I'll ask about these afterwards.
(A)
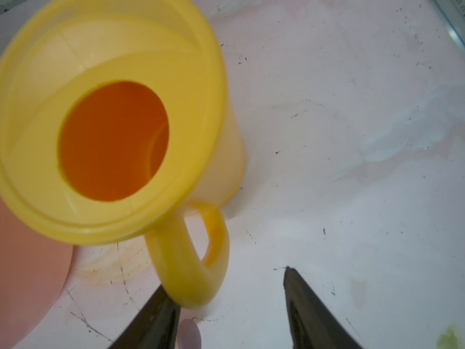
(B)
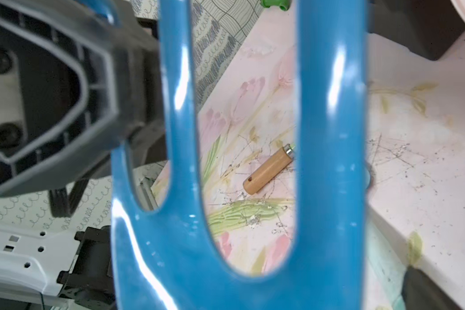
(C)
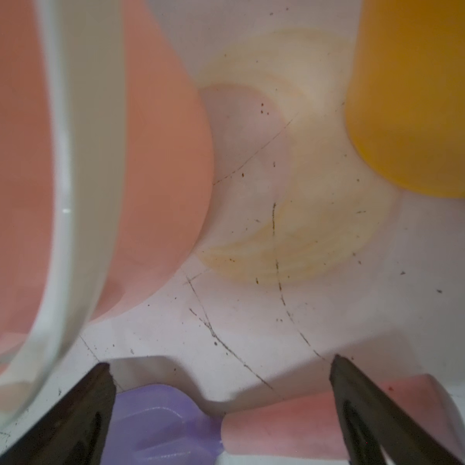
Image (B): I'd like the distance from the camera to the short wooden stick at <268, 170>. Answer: about 41.8 centimeters
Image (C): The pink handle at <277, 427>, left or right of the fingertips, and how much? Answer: right 2.7 centimeters
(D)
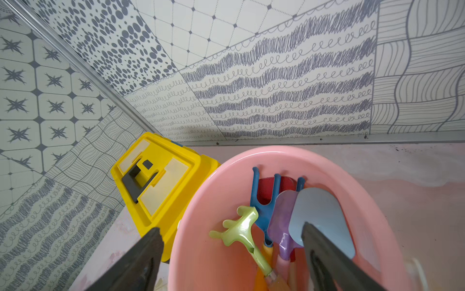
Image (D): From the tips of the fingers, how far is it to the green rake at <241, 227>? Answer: about 15.5 centimeters
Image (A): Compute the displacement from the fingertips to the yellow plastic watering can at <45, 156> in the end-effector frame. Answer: left 6.7 centimeters; up 6.1 centimeters; forward 0.1 centimeters
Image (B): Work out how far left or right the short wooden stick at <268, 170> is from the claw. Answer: left 1.6 centimeters
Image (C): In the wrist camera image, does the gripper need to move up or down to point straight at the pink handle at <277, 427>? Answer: down
